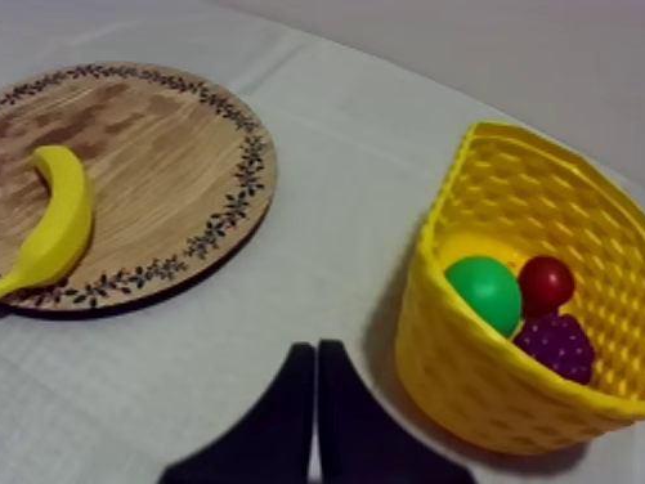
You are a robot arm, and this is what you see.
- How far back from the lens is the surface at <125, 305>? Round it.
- ~29 cm.
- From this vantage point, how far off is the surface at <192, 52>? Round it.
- ~52 cm.
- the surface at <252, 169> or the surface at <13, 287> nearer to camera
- The surface at <13, 287>.
